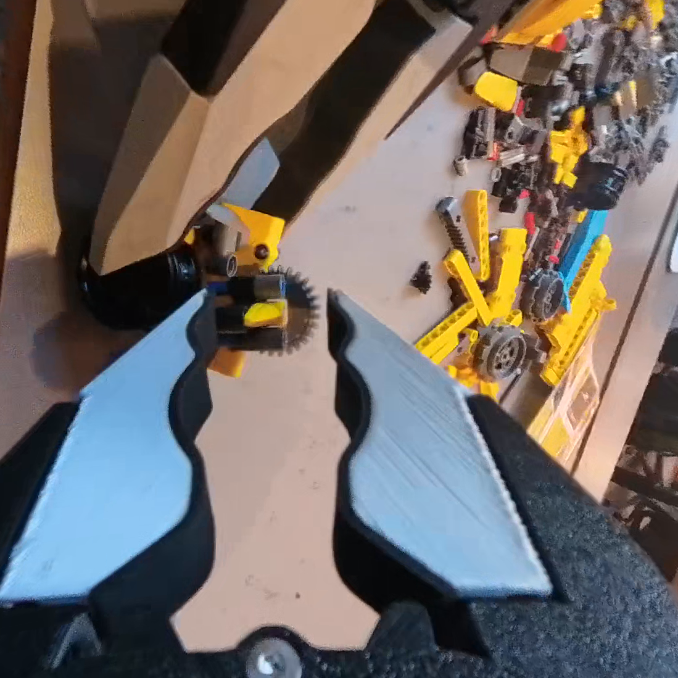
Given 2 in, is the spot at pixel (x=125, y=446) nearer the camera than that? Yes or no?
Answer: no
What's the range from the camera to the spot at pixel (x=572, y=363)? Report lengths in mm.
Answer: About 418 mm.
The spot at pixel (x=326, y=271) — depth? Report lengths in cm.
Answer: The spot at pixel (x=326, y=271) sits about 22.8 cm away.
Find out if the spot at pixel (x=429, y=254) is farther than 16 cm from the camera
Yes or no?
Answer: yes
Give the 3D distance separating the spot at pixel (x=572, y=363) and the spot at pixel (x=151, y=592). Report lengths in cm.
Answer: I'd say 41.0 cm.
